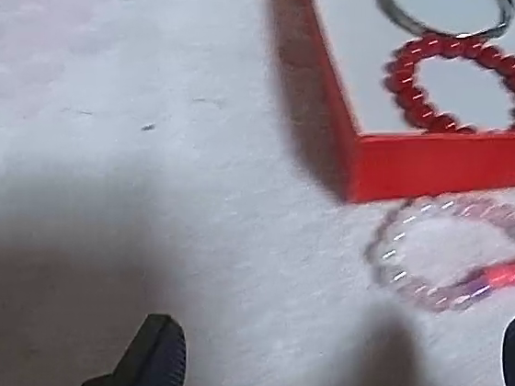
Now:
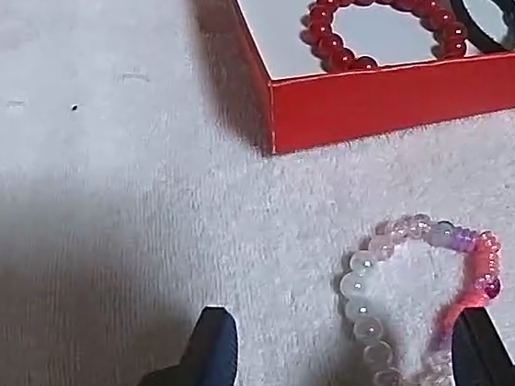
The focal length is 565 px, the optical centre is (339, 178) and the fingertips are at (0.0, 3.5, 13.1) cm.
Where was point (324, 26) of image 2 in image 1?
[408, 76]
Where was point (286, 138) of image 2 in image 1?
[366, 188]
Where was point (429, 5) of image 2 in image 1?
[511, 67]
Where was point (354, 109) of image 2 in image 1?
[434, 167]
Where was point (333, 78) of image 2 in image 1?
[419, 135]
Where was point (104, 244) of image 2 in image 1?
[168, 268]
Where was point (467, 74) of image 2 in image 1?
out of view
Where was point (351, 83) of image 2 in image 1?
[436, 142]
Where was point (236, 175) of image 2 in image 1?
[310, 218]
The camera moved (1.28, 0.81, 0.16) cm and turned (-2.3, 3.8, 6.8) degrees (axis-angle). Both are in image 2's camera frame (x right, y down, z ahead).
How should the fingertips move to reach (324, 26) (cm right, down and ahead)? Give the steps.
Match in image 1: (408, 76)
Lens distortion: small
Corrected for the turn = (408, 76) rotated by (2.3, -3.8, -6.8) degrees = (357, 48)
Parallax in x = 357 - 324 = 33 px
Pixels from centre = 357 - 339 = 18 px
Depth = (focal length * move right - pixels from centre * move ahead) / parallax = (565 * 1.28 - 18 * 0.16) / 33 = (723.2 - 2.88) / 33 = 720.32 / 33 = 21.8 cm
Right of the camera = (x - centre x) * depth / focal length = (324 - 339) * 21.8 / 565 = -0.6 cm
Down from the camera = (y - centre y) * depth / focal length = (26 - 178) * 21.8 / 565 = -5.9 cm
Offset = (right, down, depth) - fingertips = (-0.6, -5.9, 21.8) - (0.0, 3.5, 13.1) = (-0.6, -9.4, 8.7) cm
Between the fingers? no
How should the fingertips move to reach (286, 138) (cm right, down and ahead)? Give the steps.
Match in image 1: (366, 188)
Lens distortion: small
Corrected for the turn = (366, 188) rotated by (2.3, -3.8, -6.8) degrees = (328, 164)
Parallax in x = 328 - 286 = 42 px
Pixels from centre = 328 - 339 = -11 px
Depth = (focal length * move right - pixels from centre * move ahead) / parallax = (565 * 1.28 - (-11) * 0.16) / 42 = (723.2 - (-1.76)) / 42 = 724.96 / 42 = 17.3 cm
Right of the camera = (x - centre x) * depth / focal length = (286 - 339) * 17.3 / 565 = -1.6 cm
Down from the camera = (y - centre y) * depth / focal length = (138 - 178) * 17.3 / 565 = -1.2 cm
Offset = (right, down, depth) - fingertips = (-1.6, -1.2, 17.3) - (0.0, 3.5, 13.1) = (-1.6, -4.7, 4.2) cm
Between the fingers? no
